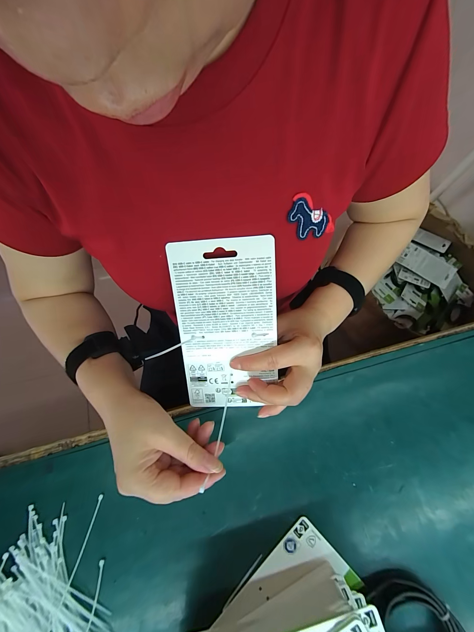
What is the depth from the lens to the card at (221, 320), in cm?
24.2
